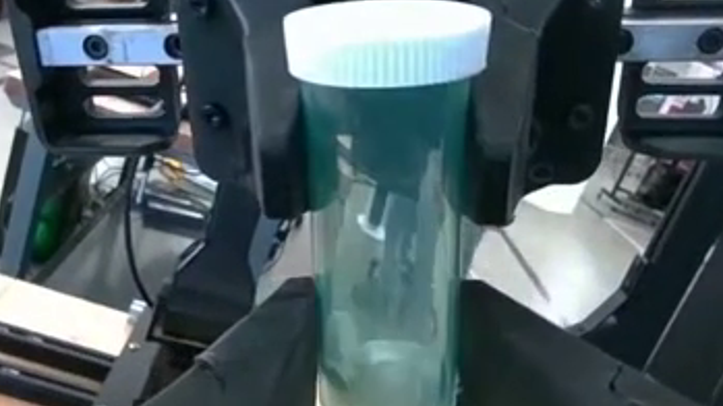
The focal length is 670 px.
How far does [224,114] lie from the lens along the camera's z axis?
0.151 meters

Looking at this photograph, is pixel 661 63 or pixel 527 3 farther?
pixel 661 63

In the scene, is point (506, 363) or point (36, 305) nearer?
point (506, 363)

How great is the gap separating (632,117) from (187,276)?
1.577 ft

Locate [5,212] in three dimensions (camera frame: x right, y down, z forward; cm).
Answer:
(-110.4, 2.9, 202.8)

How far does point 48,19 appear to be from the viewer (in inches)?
6.51

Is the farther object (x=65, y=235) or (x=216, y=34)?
(x=65, y=235)

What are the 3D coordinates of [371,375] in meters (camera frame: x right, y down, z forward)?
(0.001, 0.026, 0.103)

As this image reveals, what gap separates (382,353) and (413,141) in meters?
0.033

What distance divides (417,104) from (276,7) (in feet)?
0.180

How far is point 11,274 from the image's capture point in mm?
1593

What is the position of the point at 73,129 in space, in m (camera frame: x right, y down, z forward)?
(-0.077, -0.020, 0.176)

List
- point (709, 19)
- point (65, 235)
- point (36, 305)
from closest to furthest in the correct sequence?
1. point (709, 19)
2. point (36, 305)
3. point (65, 235)

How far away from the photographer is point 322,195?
96 millimetres

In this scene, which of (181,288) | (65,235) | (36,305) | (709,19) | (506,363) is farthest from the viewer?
(65,235)

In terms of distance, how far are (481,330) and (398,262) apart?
0.049ft

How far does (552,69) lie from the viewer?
14.1 centimetres

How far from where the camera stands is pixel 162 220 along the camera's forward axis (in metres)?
2.446

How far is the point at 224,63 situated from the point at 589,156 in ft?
0.265

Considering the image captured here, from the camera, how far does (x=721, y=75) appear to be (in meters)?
0.160

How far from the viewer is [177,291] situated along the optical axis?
0.573 metres

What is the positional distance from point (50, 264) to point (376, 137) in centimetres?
200.6

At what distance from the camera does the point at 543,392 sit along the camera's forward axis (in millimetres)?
73
